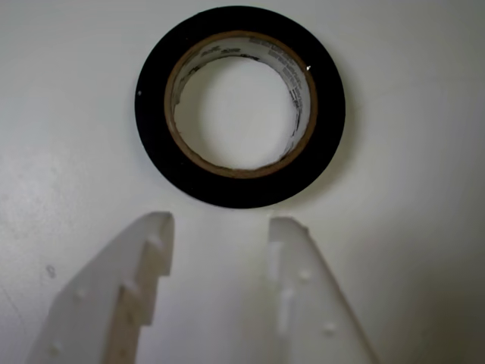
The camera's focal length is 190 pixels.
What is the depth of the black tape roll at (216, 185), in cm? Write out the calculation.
Actual span ≈ 19.7 cm
Opposite edges: (135, 106), (344, 106)
Span in the image = 344 − 135 = 209 px
Depth = focal length × actual span / span in the image = 190 × 19.7 / 209 = 17.9 cm
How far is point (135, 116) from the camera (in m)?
0.173
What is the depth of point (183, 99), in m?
0.194
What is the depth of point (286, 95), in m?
0.197
